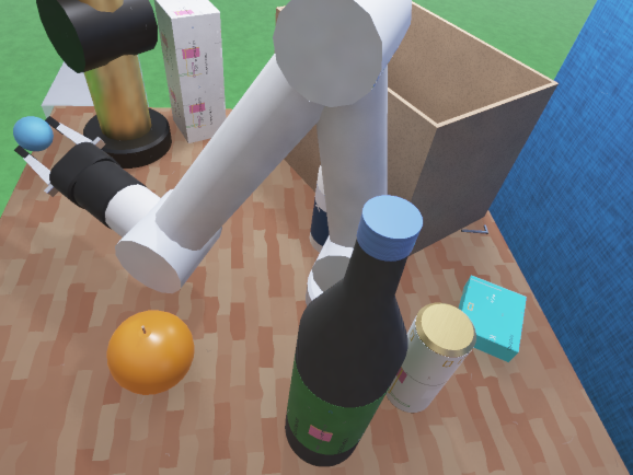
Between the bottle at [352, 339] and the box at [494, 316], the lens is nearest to the bottle.
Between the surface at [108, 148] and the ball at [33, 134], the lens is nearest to the ball at [33, 134].
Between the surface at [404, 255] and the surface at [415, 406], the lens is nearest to the surface at [404, 255].
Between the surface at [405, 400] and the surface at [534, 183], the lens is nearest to the surface at [405, 400].
